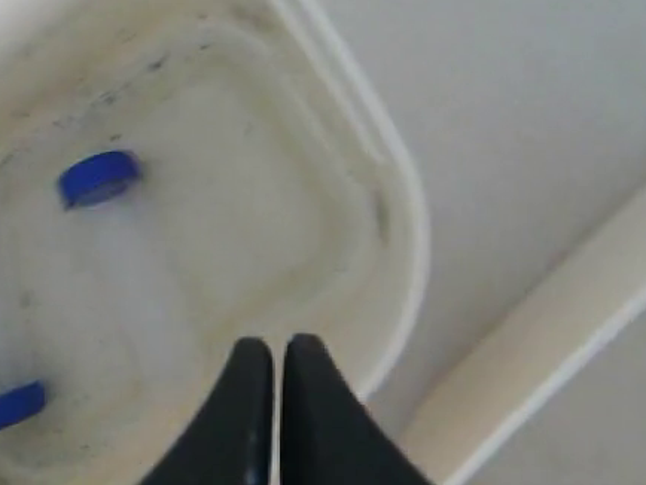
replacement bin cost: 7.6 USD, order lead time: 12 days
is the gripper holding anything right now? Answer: No, it's empty.
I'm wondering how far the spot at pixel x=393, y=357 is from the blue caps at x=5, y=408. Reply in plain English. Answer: The Euclidean distance from the blue caps at x=5, y=408 to the spot at pixel x=393, y=357 measures 183 mm.
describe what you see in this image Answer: A blurry view of a dirty off-white container with two small blue pieces in it, a pale surface around it, and dark gripper fingers at the bottom.
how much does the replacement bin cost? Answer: The replacement bin costs 7.6 USD.
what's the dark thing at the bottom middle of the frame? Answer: The gripper's two fingers.
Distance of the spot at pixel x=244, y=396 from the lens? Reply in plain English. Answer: Along the camera's viewing axis, the spot at pixel x=244, y=396 is 96 mm out.
